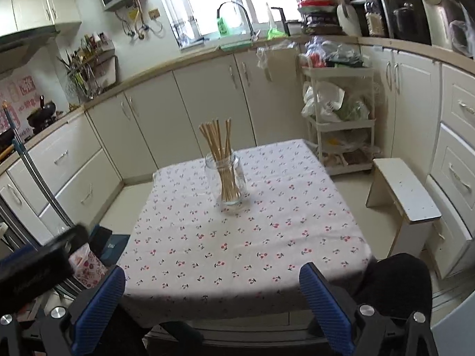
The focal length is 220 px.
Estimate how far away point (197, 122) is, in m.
1.284
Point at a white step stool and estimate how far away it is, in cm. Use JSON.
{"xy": [394, 183], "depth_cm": 59.1}
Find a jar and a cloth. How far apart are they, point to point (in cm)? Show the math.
Jar: at (225, 175), depth ≈ 46.2 cm
Cloth: at (194, 259), depth ≈ 41.1 cm
Gap in the image plane ≈ 18.1 cm
Depth gap = 46.2 − 41.1 = 5.1 cm
Straight-line distance = √(gap in the image plane² + depth gap²) = √(18.1² + 5.1²) = 18.8 cm
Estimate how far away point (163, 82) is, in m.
1.124
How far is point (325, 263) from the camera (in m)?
0.314
